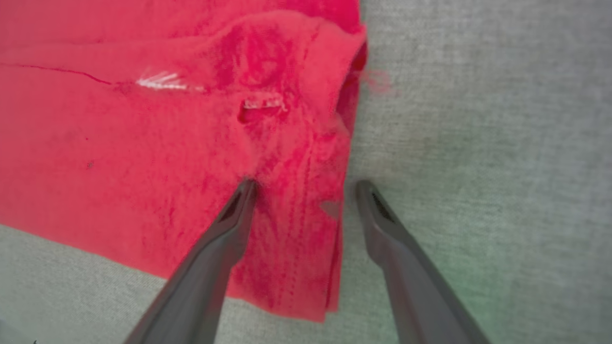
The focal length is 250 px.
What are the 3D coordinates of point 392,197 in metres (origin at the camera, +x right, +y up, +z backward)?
(0.031, -0.009, -0.089)

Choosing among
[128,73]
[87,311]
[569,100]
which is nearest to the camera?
[569,100]

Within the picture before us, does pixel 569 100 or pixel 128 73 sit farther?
pixel 128 73

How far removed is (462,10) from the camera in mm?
80

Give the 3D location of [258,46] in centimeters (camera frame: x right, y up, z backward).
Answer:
(-1.7, 4.4, -8.8)

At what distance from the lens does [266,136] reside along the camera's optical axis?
9.6 centimetres

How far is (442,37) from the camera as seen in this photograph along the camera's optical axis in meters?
0.081

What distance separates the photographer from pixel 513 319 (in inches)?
3.32

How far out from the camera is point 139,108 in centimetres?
10.9

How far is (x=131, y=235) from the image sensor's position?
0.118 m

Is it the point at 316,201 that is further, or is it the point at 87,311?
the point at 87,311

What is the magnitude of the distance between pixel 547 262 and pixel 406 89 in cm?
7.4

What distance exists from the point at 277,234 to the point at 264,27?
0.076 metres

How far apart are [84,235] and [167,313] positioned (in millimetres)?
109

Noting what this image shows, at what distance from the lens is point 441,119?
0.273 ft

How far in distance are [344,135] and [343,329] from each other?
7.7 centimetres

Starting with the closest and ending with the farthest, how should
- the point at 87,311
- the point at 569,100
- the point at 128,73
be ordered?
the point at 569,100
the point at 128,73
the point at 87,311

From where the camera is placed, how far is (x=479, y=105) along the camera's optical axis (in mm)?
80

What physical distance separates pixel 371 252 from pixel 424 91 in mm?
56

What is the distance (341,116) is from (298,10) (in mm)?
40

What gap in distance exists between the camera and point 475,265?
85mm

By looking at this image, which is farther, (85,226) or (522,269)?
(85,226)

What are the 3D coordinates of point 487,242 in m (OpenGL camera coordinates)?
(0.061, -0.024, -0.084)
